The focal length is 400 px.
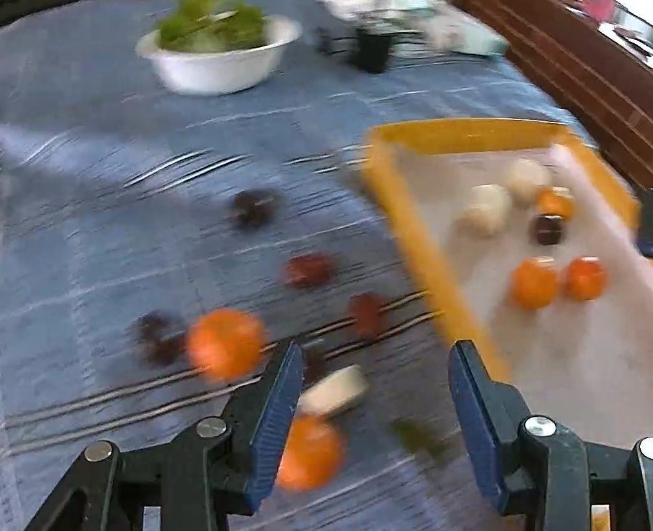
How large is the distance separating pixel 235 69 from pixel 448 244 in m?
0.240

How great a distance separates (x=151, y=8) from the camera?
0.473m

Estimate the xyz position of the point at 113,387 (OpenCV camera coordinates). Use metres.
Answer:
(-0.120, 0.068, 0.191)

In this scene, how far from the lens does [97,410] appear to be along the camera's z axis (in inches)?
7.13

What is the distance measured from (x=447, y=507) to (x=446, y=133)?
0.283 meters

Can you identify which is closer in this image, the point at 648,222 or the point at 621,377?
the point at 648,222

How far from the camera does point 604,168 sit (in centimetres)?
30.9

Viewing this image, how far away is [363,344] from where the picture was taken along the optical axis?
23.0 centimetres

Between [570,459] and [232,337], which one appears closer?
[570,459]

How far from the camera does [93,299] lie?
0.218 metres

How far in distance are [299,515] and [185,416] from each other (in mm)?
77

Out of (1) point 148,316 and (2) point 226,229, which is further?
(2) point 226,229

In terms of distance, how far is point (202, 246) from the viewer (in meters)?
0.254

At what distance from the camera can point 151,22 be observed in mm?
445

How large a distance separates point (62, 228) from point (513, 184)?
36.1 centimetres

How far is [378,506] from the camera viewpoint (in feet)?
0.570

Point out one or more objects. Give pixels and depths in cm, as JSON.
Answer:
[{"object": "yellow-rimmed tray", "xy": [415, 224], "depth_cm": 23.9}, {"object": "tabletop", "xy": [56, 172], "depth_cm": 26.9}, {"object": "pale chunk", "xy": [336, 391], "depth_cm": 18.7}, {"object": "orange", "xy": [311, 450], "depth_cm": 16.7}]

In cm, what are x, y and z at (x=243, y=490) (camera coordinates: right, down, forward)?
(-1.7, 4.4, 6.8)
